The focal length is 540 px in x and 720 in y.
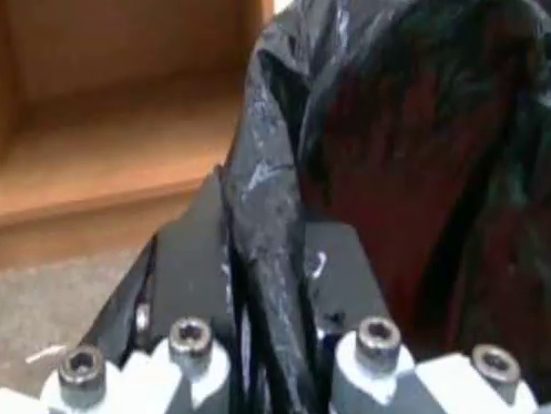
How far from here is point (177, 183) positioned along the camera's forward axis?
2.219 ft

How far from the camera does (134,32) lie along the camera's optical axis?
896mm

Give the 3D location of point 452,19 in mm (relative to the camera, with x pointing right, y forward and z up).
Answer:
(58, 190, 47)

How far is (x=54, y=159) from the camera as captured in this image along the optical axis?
0.736 metres

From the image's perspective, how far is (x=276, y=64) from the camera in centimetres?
15.3

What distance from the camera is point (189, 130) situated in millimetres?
769

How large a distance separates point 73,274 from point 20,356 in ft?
0.381

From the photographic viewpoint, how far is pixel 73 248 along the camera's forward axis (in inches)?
27.01

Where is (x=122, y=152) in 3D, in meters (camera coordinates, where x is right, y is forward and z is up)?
(-0.216, 0.735, 0.058)

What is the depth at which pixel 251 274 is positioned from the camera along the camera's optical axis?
4.34 inches

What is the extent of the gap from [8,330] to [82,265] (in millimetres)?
115

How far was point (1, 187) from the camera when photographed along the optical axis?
688 mm

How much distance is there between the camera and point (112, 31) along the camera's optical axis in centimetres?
88.6

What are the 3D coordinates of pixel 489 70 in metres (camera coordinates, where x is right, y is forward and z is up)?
(0.074, 0.200, 0.036)
